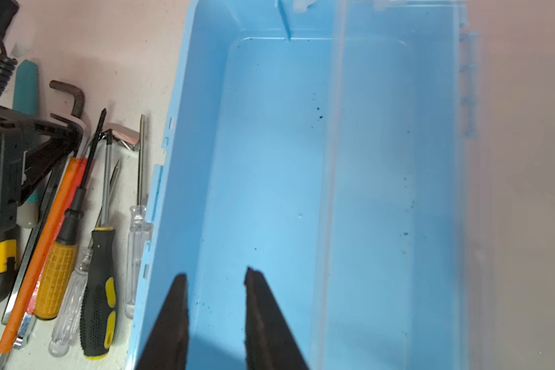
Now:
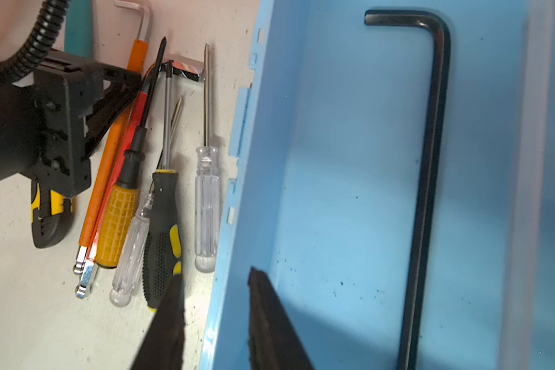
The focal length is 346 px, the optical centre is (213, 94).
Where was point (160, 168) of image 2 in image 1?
[98, 226]
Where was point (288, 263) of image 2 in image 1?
[205, 305]
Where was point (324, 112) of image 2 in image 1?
[233, 175]
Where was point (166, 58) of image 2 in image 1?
[106, 127]
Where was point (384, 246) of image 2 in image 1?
[277, 285]
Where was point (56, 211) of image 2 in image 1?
[0, 270]
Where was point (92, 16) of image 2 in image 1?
[41, 85]
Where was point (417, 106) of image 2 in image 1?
[300, 169]
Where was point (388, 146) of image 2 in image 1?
[280, 203]
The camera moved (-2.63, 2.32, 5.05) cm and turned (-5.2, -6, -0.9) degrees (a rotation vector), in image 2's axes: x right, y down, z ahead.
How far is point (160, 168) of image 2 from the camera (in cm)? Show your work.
Same point in image 1: (98, 226)
Lens distortion: small, but non-square pixels can throw off triangulation
Depth by eye ≈ 24.9 cm
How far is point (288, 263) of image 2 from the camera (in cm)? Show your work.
Same point in image 1: (205, 305)
Lens distortion: small, but non-square pixels can throw off triangulation
Depth by eye ≈ 20.7 cm
